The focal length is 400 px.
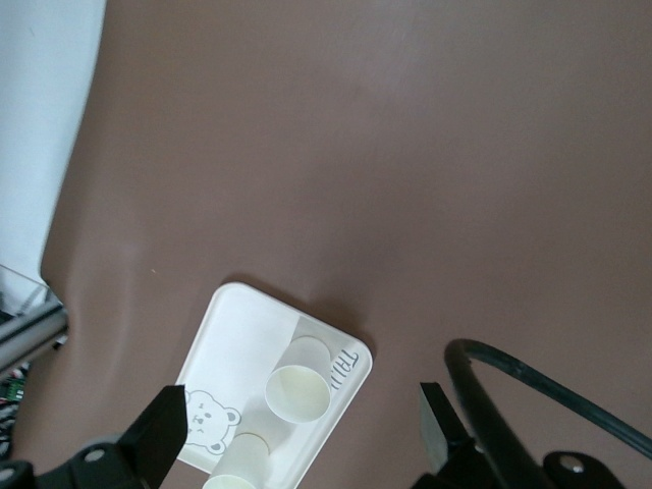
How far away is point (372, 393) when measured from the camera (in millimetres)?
529

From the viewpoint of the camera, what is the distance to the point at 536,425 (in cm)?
51.6

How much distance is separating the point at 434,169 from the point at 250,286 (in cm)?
26.1

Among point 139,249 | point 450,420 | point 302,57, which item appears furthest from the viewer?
point 139,249

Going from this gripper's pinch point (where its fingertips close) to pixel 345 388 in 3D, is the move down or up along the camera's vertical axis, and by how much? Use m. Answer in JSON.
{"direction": "down", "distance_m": 0.129}

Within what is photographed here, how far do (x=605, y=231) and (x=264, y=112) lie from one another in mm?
400

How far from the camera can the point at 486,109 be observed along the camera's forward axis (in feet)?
1.34

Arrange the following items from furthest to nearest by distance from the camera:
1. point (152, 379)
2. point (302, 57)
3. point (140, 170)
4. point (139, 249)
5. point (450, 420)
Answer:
1. point (152, 379)
2. point (139, 249)
3. point (140, 170)
4. point (302, 57)
5. point (450, 420)

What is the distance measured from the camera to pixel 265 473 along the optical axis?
529 millimetres

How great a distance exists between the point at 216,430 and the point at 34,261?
343 millimetres

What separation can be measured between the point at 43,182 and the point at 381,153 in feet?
1.37

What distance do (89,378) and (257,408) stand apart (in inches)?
10.05

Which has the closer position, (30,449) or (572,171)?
(572,171)

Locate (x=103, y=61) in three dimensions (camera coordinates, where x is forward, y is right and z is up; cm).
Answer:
(43.6, -25.2, 20.6)

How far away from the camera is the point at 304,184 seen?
1.491 ft

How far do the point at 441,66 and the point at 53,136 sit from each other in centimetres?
45.3

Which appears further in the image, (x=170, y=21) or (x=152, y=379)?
(x=152, y=379)

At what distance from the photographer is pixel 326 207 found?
46.0 cm

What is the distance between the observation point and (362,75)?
1.355 feet

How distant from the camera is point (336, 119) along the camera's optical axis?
42.9 centimetres

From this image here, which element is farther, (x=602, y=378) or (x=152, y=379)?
(x=152, y=379)

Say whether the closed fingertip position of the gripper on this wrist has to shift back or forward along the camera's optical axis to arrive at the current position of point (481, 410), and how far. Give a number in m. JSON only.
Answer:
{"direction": "back", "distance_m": 0.057}

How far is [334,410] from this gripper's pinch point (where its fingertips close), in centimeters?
40.3

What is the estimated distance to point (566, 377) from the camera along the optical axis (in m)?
0.49

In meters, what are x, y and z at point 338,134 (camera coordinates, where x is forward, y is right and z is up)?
(0.434, 0.011, 0.122)

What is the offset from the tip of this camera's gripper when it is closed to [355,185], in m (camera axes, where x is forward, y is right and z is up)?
(0.285, 0.041, 0.128)

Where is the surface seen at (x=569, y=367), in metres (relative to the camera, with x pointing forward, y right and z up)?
(0.486, 0.300, -0.151)
